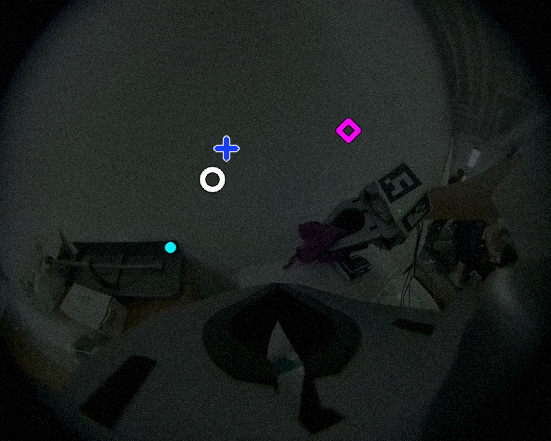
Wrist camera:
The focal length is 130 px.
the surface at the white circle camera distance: 0.20 metres.
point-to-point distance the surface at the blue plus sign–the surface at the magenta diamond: 0.27 metres.
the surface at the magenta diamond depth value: 0.24 metres.
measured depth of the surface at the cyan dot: 0.21 metres.
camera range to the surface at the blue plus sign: 0.18 metres.
